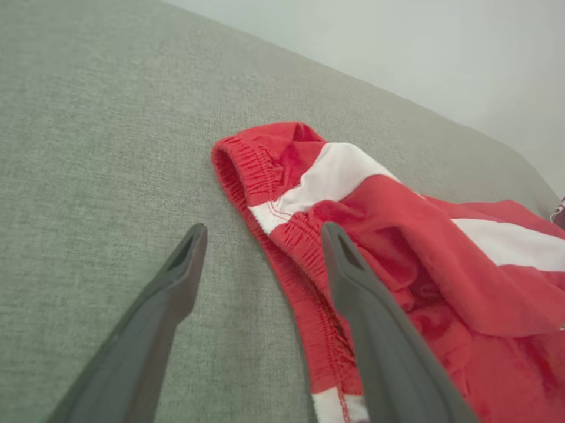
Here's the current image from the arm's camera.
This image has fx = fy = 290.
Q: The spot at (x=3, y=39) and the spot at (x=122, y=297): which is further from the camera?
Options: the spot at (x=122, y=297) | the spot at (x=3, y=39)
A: the spot at (x=3, y=39)
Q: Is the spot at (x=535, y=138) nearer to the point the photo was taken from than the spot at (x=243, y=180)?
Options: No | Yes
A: No
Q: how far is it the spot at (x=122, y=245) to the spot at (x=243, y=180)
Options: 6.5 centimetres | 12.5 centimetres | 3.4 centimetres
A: 6.5 centimetres
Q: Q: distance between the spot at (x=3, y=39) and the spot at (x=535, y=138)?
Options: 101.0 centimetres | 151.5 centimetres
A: 101.0 centimetres
